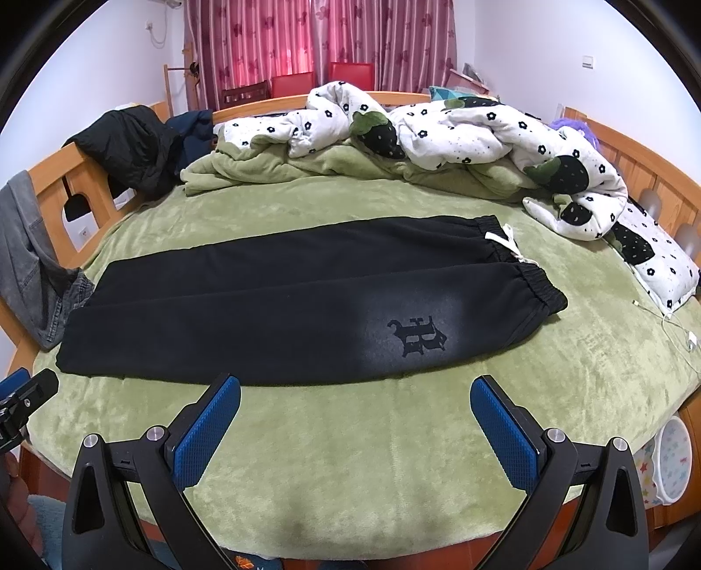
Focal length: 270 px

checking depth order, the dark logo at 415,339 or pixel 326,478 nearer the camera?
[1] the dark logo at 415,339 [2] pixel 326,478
[2]
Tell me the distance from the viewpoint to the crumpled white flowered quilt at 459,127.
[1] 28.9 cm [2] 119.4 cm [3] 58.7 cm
[3]
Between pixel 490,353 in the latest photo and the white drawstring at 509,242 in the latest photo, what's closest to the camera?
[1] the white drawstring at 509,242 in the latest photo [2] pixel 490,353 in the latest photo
[2]
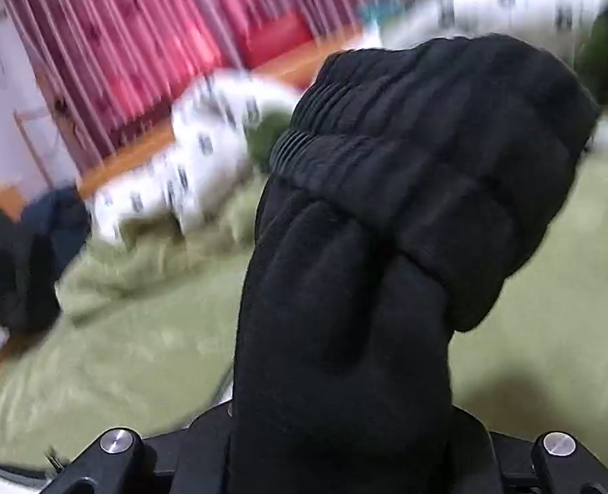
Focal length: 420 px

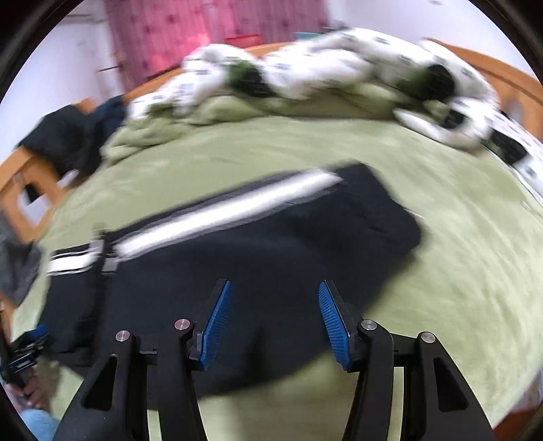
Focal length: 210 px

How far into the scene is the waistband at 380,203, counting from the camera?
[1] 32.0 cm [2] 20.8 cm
[2]
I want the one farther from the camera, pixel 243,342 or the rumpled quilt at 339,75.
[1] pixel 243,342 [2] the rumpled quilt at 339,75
[2]
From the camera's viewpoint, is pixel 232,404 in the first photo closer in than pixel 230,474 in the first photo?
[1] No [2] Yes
[2]
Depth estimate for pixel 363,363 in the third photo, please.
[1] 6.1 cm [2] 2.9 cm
[1]
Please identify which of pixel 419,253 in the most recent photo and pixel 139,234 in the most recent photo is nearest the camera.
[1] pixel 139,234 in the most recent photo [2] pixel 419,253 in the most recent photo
[2]
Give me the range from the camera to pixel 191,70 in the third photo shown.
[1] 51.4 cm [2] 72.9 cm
[1]
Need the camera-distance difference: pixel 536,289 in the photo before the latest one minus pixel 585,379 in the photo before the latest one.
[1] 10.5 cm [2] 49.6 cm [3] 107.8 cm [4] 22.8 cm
[1]
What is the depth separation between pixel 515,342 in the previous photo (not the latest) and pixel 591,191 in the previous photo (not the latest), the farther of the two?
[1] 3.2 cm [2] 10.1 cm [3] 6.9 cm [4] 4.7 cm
[2]
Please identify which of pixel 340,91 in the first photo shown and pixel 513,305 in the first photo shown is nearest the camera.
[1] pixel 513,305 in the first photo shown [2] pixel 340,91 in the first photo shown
[1]
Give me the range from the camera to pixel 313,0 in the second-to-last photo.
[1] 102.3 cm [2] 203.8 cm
[2]
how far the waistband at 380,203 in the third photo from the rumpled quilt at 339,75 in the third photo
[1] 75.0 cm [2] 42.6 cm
[2]
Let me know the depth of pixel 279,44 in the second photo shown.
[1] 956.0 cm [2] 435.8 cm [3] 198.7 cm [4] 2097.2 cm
[3]
